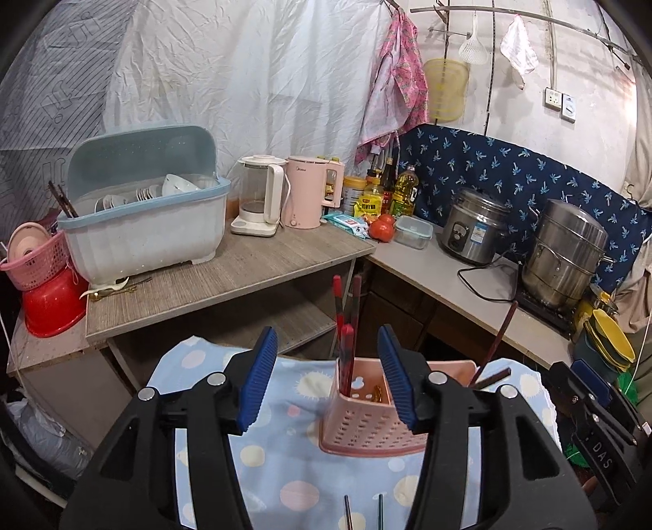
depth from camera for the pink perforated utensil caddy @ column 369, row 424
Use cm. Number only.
23.6
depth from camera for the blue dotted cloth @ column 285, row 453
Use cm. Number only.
26.7
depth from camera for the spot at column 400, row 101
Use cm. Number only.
99.3
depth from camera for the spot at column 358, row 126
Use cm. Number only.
101.4
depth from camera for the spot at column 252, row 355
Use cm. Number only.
9.3
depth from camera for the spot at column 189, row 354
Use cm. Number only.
36.8
